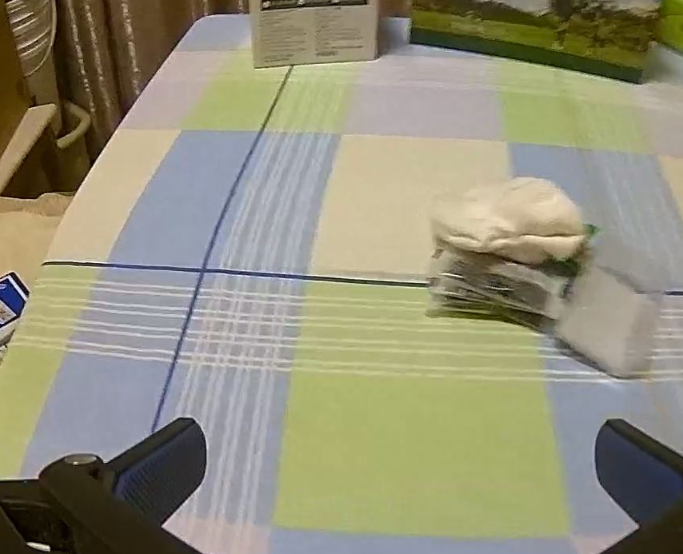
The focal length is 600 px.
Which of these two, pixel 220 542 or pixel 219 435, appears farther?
pixel 219 435

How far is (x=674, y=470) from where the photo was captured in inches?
3.63

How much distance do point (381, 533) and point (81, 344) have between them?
22.4 centimetres

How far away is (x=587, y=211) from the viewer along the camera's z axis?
1.465 ft

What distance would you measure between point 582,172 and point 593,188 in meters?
0.024

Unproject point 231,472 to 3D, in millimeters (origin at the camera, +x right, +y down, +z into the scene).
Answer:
(-59, 103, 301)

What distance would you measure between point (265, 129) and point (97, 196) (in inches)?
6.35

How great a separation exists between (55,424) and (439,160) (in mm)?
357

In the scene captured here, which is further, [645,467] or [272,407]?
[272,407]

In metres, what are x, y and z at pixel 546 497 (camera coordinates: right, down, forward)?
(0.105, 0.116, 0.284)

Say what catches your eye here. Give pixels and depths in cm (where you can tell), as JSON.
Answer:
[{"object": "checked tablecloth", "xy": [337, 412], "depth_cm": 32.8}, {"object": "dark printed packet", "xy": [490, 295], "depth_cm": 36.4}, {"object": "clear plastic case", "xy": [607, 326]}]

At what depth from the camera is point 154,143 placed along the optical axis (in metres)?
0.518

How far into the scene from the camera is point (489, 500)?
0.938ft

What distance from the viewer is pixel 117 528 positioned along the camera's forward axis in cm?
7.6

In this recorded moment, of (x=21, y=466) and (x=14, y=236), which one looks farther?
(x=14, y=236)

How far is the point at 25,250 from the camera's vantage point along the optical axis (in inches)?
32.59

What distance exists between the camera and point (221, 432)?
12.59 inches

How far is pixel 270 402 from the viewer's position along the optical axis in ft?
1.093
